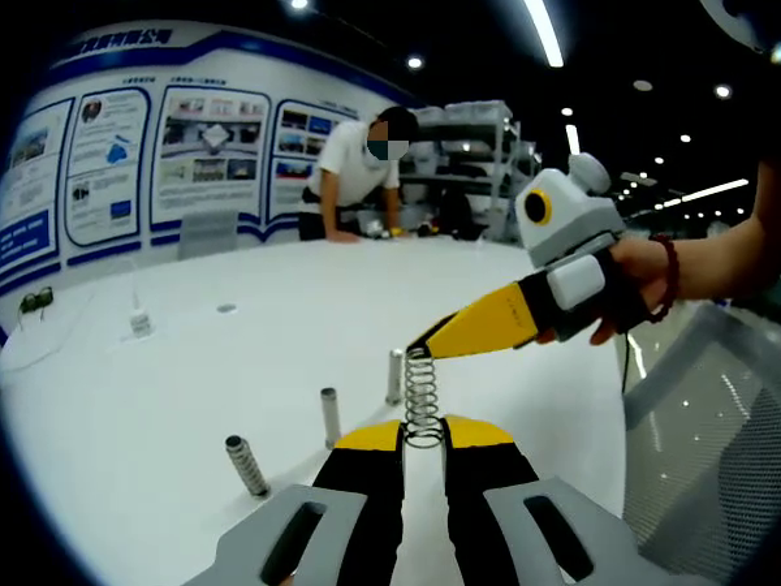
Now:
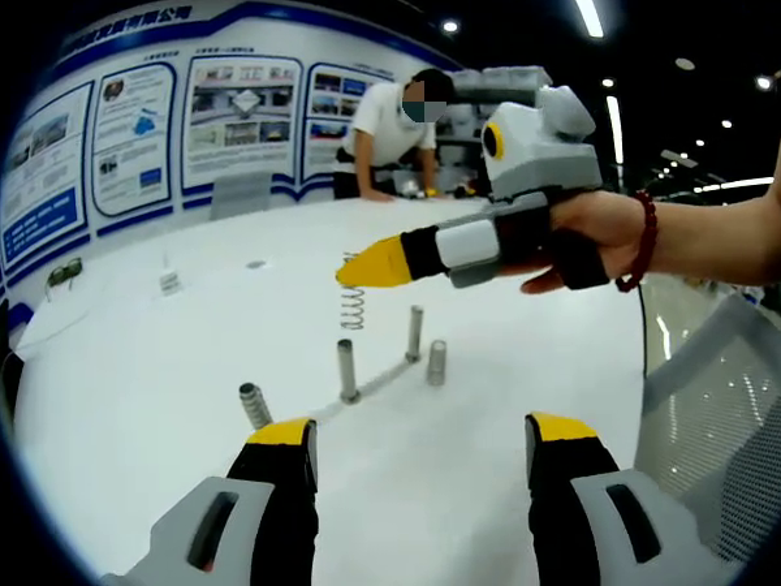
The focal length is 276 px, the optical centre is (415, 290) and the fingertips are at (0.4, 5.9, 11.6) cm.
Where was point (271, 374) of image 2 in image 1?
[251, 424]
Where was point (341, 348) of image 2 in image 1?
[324, 396]
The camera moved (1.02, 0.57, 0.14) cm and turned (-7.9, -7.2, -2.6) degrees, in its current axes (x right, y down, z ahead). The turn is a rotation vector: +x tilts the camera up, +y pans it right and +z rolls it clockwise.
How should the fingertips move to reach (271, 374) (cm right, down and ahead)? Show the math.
Same point in image 1: (251, 424)
Lens distortion: too large to triangulate
Depth by eye ≈ 22.6 cm
Right of the camera ≈ -13.6 cm
Down from the camera ≈ 7.9 cm
From the fingertips = (right, down, depth) - fingertips = (-13.6, 7.9, 22.6) - (0.4, 5.9, 11.6) = (-14.0, 2.0, 11.0) cm
Would closing now pinch that exact spot? no
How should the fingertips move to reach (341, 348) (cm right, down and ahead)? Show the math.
Same point in image 1: (324, 396)
Lens distortion: too large to triangulate
Depth by eye ≈ 18.9 cm
Right of the camera ≈ -5.3 cm
Down from the camera ≈ 4.1 cm
From the fingertips = (right, down, depth) - fingertips = (-5.3, 4.1, 18.9) - (0.4, 5.9, 11.6) = (-5.7, -1.8, 7.3) cm
Would closing now pinch that exact spot? no
